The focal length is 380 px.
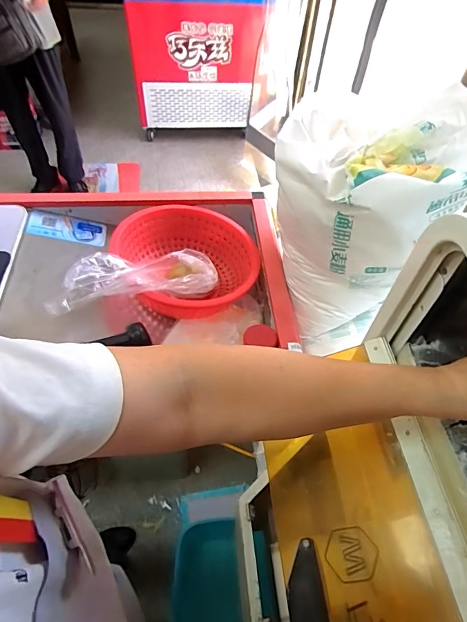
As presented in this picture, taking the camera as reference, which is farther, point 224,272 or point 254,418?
point 224,272

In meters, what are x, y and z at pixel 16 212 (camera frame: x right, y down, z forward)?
(-0.514, -0.232, 0.938)

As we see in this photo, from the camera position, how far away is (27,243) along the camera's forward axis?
3.026 ft

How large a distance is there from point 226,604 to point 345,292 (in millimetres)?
919

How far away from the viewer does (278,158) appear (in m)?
0.64

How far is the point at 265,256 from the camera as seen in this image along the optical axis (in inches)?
35.57

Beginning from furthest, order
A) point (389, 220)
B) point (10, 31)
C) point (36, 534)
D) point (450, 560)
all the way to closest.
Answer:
point (10, 31)
point (389, 220)
point (450, 560)
point (36, 534)

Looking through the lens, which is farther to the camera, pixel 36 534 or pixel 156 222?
pixel 156 222

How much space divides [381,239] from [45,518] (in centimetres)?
56.4

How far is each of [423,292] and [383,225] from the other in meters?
0.25

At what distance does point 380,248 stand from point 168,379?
0.48 meters

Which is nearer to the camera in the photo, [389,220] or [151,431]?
[151,431]

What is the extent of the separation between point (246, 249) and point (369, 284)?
1.135ft

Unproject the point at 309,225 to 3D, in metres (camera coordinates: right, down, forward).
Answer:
(0.131, -0.147, 0.674)

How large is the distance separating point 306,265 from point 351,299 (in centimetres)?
11.8

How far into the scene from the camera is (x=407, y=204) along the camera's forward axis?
545mm

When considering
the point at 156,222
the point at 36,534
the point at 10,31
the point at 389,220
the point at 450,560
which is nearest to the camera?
the point at 36,534

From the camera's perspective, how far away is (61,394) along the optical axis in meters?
0.23

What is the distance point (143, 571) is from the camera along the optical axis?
1.16 metres

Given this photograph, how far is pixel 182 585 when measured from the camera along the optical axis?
3.490 feet

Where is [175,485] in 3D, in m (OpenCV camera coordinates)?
(-0.203, 0.615, 1.314)

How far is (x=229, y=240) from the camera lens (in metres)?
1.01

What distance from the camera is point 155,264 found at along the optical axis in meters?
0.79
